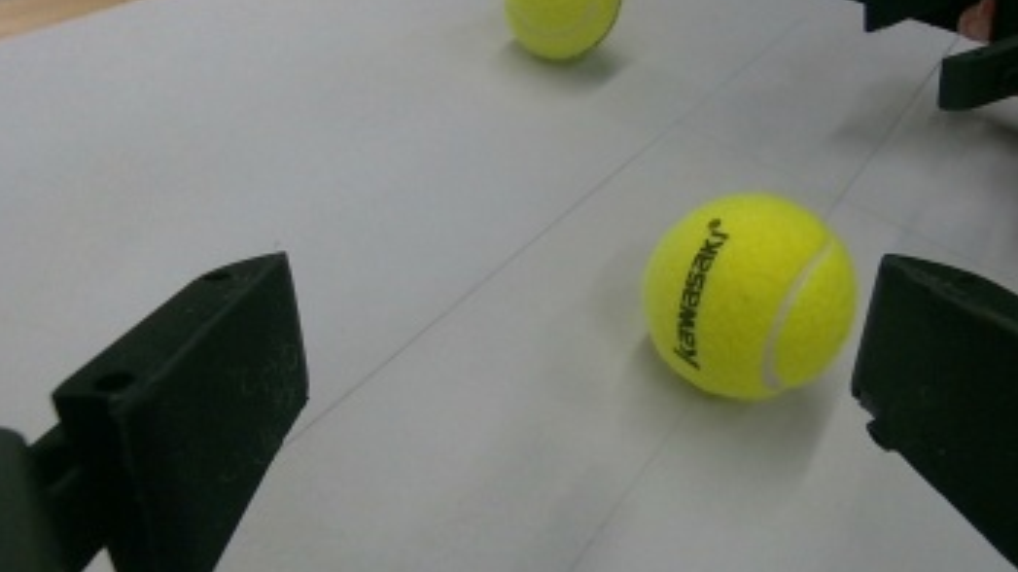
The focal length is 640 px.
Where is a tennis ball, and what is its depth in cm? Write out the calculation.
Pixel: (748, 281)
Edge pixels: (676, 224), (821, 369)
Apparent size = √((821 - 676)² + (369 - 224)²) = 205 px
Real size ≈ 6.3 cm
Depth = focal length × real size / apparent size = 640 × 6.3 / 205 = 19.7 cm
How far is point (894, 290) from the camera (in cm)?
8.9
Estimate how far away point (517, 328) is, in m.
0.237
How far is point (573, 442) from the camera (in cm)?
20.8
